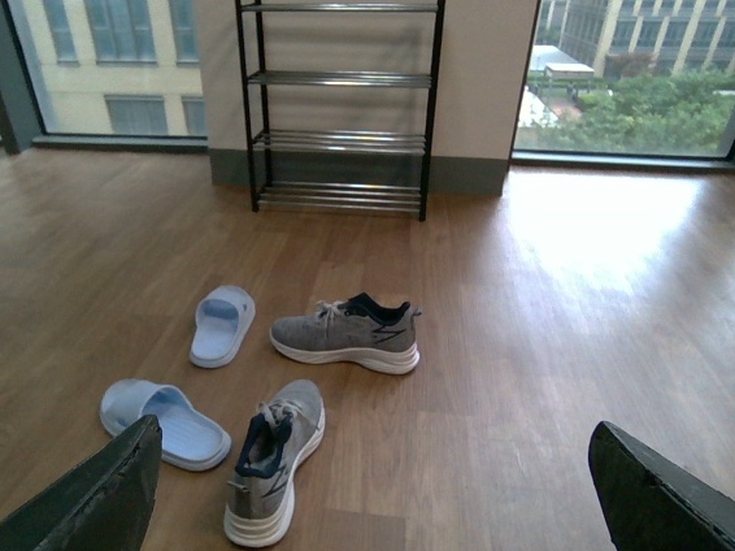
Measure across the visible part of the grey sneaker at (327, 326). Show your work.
True span ~ 24.3 cm
Edge pixels: (277, 320), (415, 338)
Span in pixels = sqrt((415 - 277)**2 + (338 - 320)**2) = 139 px
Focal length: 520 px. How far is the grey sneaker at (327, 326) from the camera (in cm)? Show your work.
Distance = focal length * true span / span in pixels = 520 * 24.3 / 139 = 90.9 cm
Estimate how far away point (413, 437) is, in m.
0.768
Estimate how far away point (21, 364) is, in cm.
89.9
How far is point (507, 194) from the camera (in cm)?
165.3
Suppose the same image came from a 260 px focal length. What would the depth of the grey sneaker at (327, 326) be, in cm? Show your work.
Distance = focal length * true span / span in pixels = 260 * 24.3 / 139 = 45.5 cm
